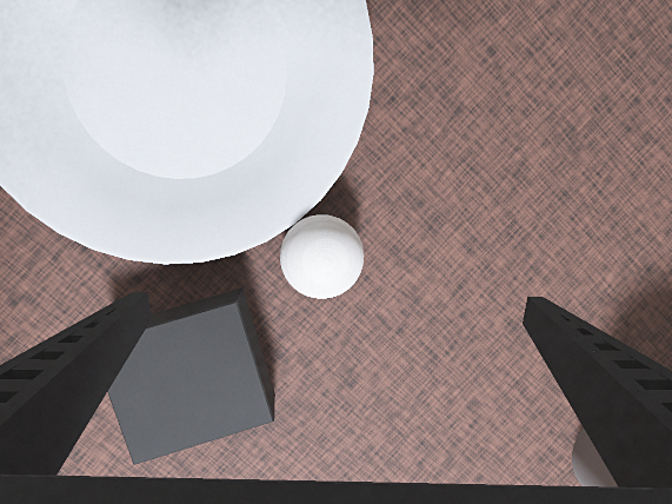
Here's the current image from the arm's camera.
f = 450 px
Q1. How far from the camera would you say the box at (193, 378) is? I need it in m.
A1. 0.217 m

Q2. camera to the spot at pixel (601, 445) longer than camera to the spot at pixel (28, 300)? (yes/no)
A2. No

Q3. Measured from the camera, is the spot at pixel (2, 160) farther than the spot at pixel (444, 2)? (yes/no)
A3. No

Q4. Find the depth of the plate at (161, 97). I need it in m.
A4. 0.228 m

